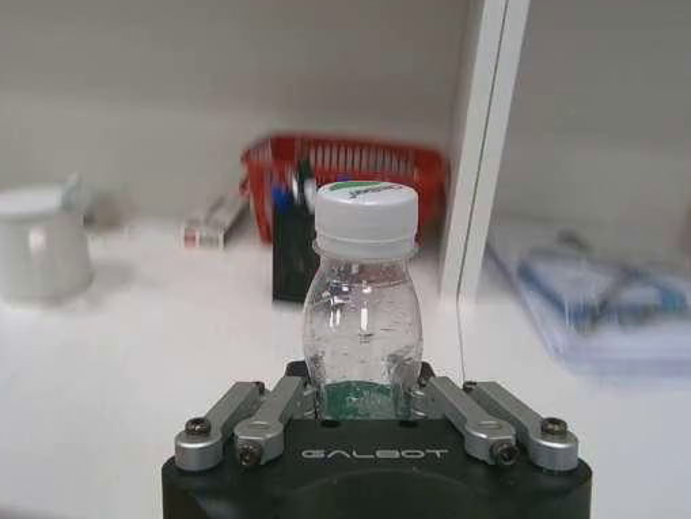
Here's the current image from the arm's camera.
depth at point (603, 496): 0.340 metres
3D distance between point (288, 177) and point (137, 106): 0.337 metres
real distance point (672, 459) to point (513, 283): 0.238 metres
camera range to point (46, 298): 0.508 metres
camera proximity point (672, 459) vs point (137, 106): point (672, 459)
